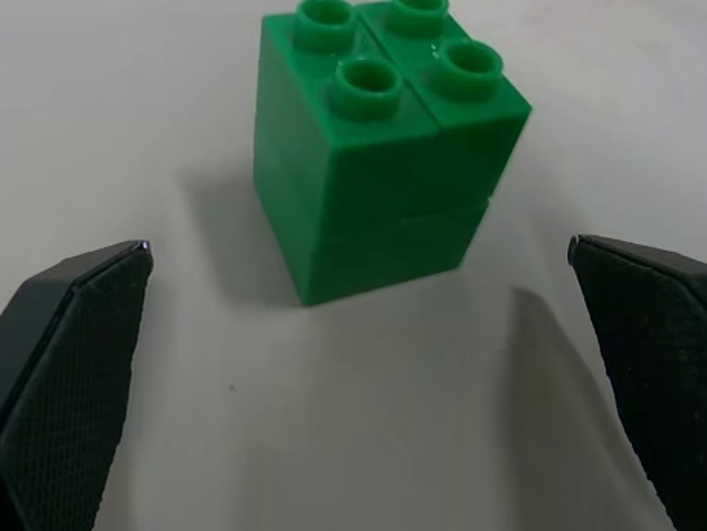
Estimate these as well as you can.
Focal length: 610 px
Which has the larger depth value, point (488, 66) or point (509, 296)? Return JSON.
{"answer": "point (509, 296)"}
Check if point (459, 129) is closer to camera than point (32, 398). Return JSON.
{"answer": false}
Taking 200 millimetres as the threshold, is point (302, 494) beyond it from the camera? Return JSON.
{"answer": false}
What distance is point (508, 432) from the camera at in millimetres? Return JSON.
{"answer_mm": 105}
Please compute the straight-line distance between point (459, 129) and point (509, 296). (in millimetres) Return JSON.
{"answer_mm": 45}
